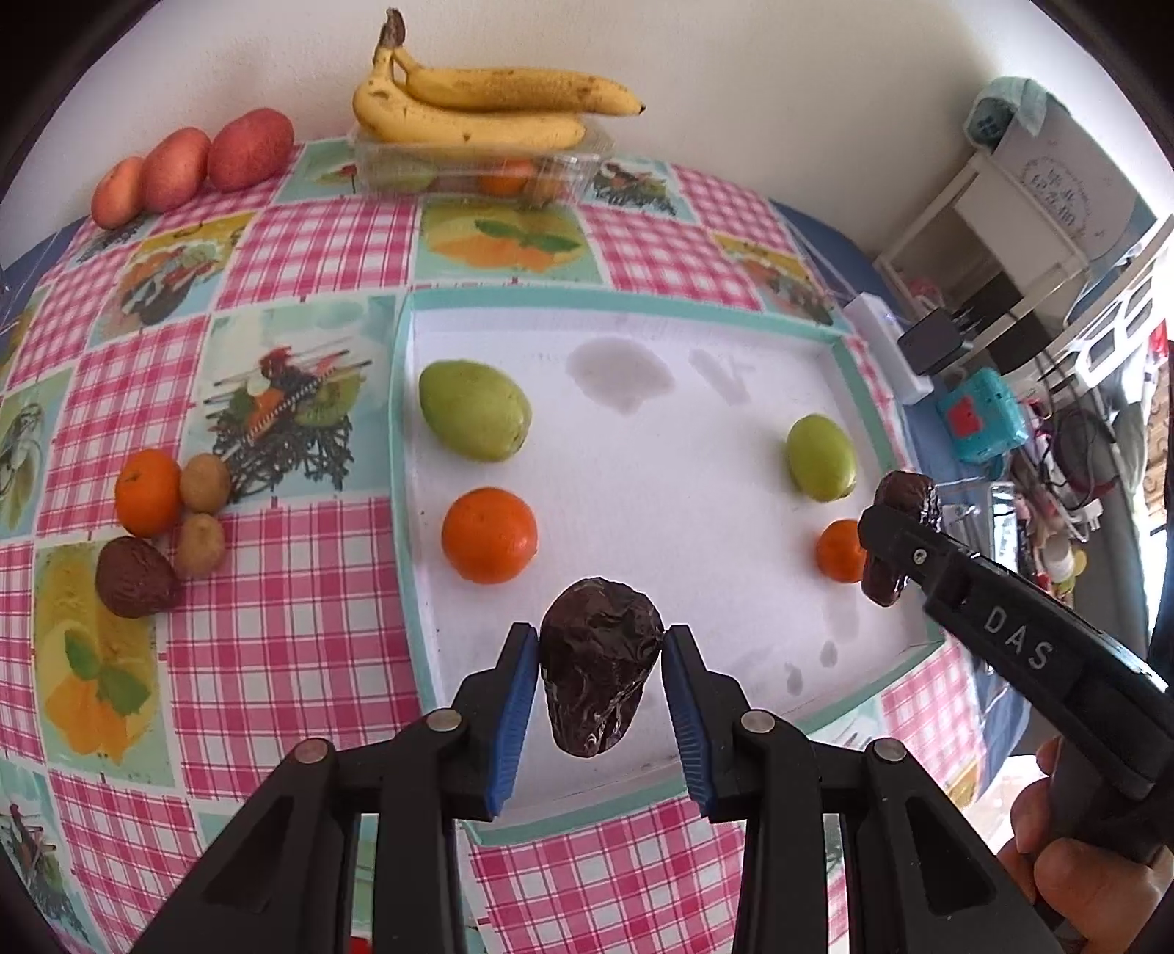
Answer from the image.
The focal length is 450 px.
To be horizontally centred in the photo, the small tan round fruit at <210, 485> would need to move right.
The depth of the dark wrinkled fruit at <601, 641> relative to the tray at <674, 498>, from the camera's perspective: closer.
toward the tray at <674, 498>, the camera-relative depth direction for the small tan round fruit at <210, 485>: farther
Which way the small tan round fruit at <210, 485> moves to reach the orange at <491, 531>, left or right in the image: right.
